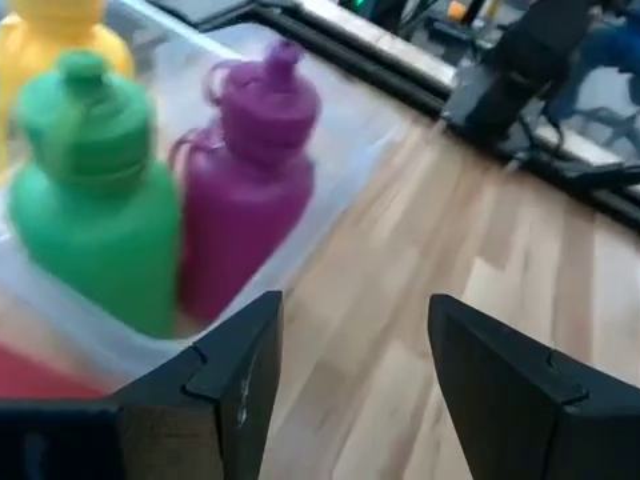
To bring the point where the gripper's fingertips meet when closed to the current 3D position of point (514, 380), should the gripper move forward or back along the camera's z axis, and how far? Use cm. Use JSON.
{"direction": "back", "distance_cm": 4.1}

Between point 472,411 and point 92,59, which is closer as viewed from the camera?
point 472,411

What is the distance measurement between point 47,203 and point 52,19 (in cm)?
11.1

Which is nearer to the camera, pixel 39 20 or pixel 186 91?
pixel 39 20

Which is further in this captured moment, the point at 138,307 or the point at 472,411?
the point at 138,307

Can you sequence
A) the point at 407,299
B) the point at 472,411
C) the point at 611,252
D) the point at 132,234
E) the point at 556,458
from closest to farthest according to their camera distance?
1. the point at 556,458
2. the point at 472,411
3. the point at 132,234
4. the point at 407,299
5. the point at 611,252

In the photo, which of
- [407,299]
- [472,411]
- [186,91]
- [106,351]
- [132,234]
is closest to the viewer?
[472,411]

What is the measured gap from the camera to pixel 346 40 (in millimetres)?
633

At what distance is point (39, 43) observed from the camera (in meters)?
0.23

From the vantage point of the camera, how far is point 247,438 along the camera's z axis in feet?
0.24

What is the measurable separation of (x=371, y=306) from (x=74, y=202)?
253 mm

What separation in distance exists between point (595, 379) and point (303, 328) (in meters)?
0.28

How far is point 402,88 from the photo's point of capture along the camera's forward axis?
0.59m

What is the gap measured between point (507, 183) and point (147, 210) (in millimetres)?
478

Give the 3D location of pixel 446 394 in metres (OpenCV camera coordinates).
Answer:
(0.028, 0.034, 0.095)

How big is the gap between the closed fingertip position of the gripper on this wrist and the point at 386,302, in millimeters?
271

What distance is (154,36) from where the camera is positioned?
280 millimetres

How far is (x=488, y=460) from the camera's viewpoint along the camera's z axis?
0.08 meters

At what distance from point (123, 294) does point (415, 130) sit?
453 millimetres

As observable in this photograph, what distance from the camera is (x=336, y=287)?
0.37 meters

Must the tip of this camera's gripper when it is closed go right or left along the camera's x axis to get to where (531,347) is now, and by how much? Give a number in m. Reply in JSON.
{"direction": "right", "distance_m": 0.027}

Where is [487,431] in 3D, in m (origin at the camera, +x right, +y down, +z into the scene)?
(0.030, 0.035, 0.077)

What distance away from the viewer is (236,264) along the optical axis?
24.5cm

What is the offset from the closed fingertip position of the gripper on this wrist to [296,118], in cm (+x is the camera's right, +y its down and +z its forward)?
(-2.0, -7.5, 8.5)

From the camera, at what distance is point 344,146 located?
1.619 ft

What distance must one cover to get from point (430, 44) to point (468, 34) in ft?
0.71

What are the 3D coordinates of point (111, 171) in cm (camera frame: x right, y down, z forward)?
(-7.8, -2.6, 16.2)
